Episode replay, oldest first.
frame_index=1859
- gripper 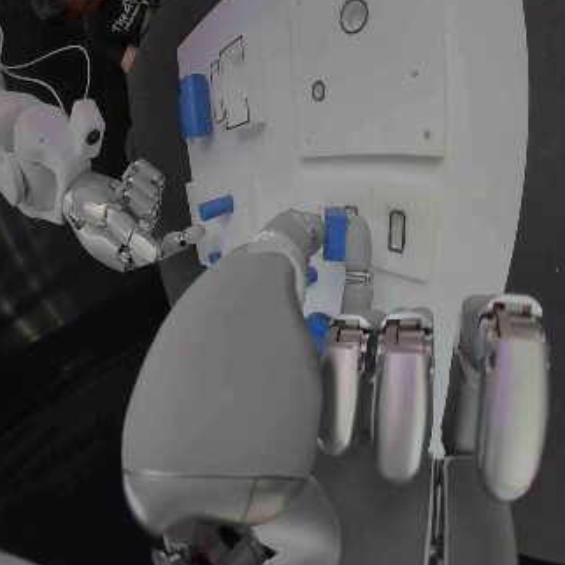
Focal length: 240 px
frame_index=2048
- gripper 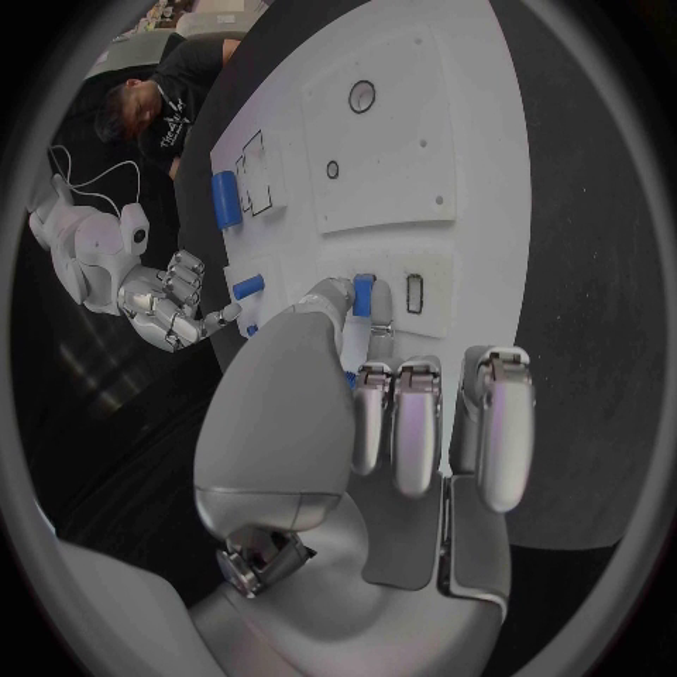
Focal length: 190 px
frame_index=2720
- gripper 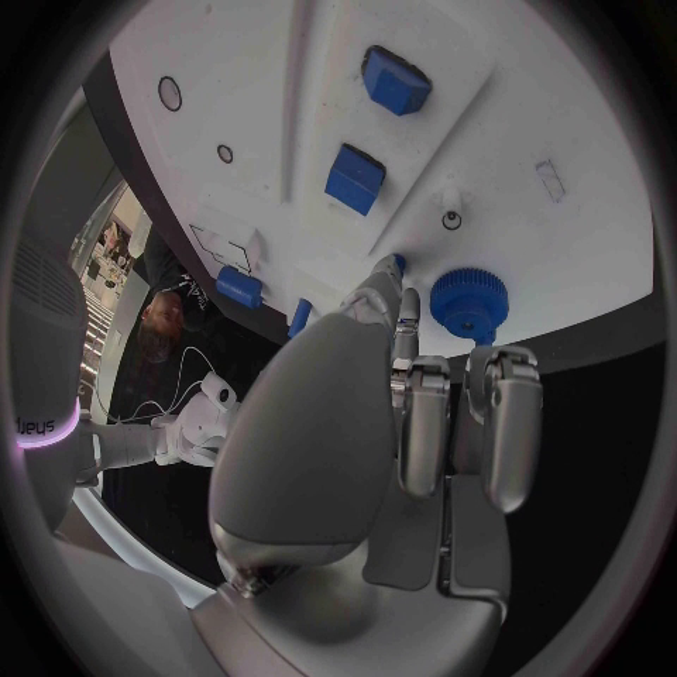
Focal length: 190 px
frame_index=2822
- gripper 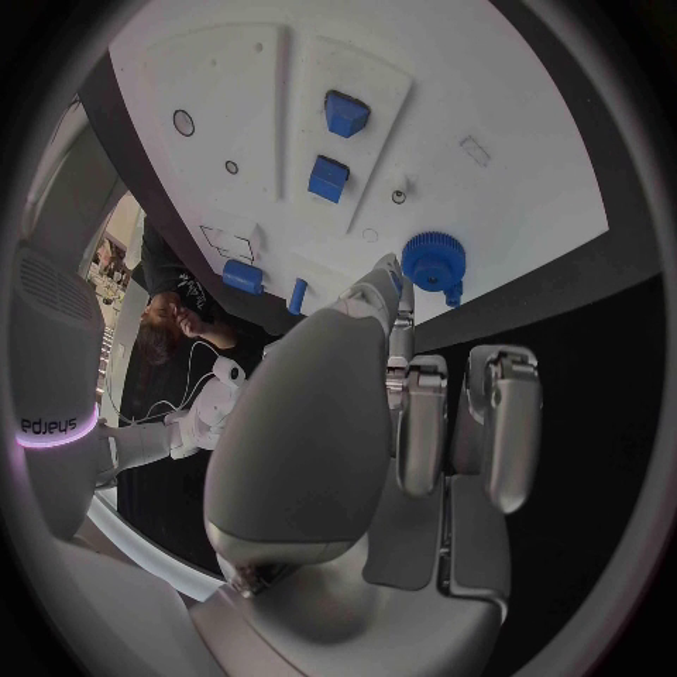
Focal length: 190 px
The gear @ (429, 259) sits 14.5 cm from the camera.
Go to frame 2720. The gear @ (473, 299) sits 11.0 cm from the camera.
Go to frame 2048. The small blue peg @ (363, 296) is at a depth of 13.7 cm.
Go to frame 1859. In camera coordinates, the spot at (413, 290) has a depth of 15.8 cm.
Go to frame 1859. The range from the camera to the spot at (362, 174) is 15.9 cm.
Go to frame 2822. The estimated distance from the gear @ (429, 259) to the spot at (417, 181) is 5.5 cm.
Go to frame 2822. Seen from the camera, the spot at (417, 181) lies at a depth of 10.7 cm.
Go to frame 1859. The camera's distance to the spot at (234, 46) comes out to 18.2 cm.
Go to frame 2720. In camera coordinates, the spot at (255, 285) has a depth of 23.8 cm.
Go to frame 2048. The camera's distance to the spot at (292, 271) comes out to 20.5 cm.
